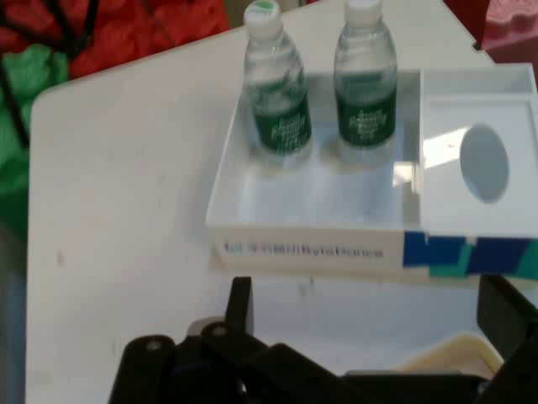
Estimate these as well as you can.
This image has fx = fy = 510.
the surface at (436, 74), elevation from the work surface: 0.077 m
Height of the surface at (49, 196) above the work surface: 0.000 m
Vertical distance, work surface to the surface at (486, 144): 0.072 m
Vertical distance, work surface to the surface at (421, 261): 0.027 m
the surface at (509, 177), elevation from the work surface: 0.073 m
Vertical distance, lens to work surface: 0.455 m
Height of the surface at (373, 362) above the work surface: 0.000 m
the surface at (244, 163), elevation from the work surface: 0.015 m
